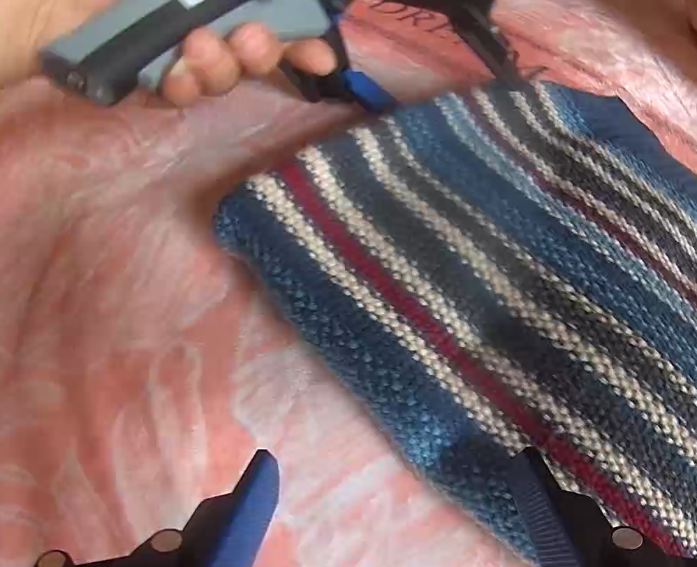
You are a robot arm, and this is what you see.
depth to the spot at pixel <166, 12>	0.14m.
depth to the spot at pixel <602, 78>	0.30m.
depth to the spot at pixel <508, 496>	0.13m.
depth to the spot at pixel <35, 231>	0.23m.
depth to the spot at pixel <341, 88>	0.26m.
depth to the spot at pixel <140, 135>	0.27m.
